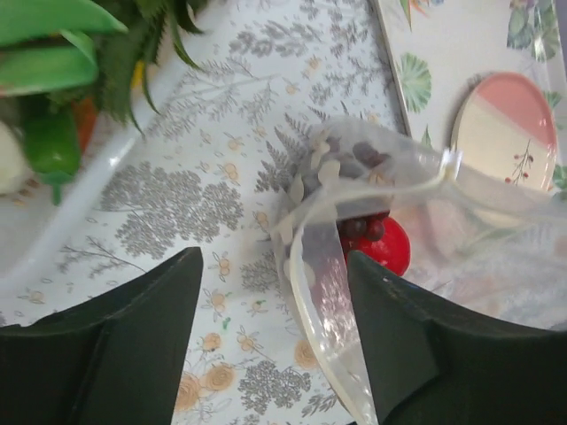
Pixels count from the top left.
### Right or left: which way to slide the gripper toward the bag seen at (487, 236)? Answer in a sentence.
That's right.

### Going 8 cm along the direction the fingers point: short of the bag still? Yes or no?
Yes.

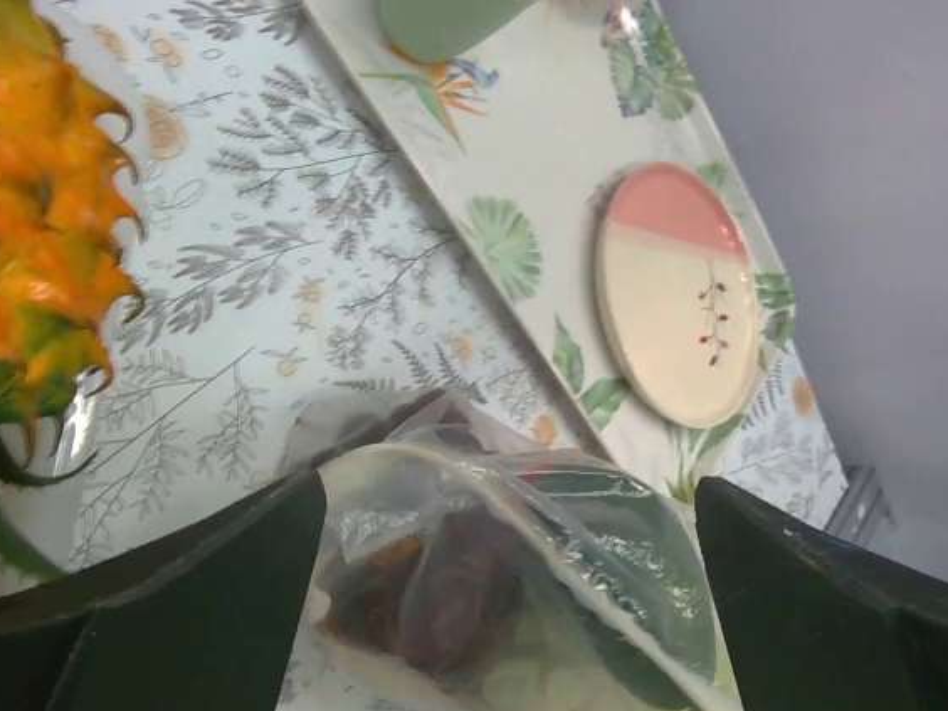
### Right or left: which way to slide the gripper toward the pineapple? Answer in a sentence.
That's left.

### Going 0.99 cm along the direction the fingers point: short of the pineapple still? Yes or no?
Yes.

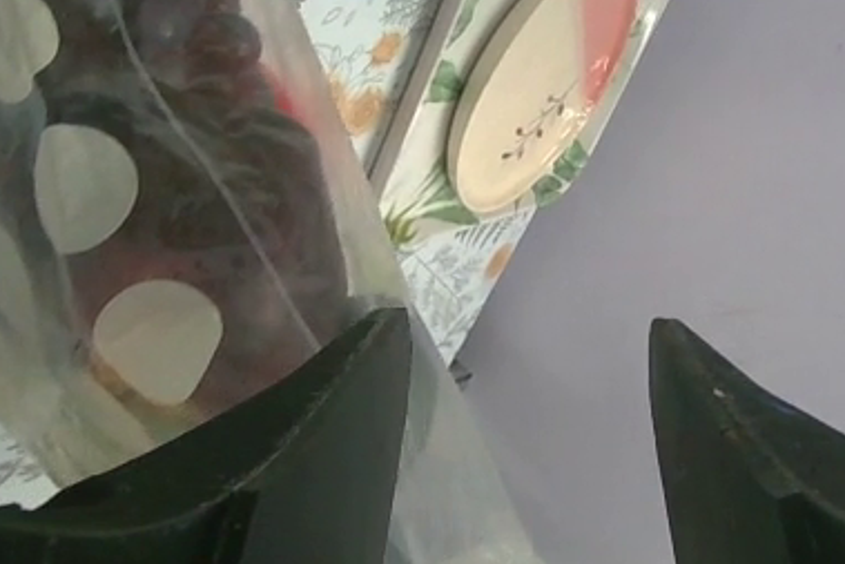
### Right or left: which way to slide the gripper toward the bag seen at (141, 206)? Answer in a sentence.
That's left.

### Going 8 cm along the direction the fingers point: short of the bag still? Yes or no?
No.

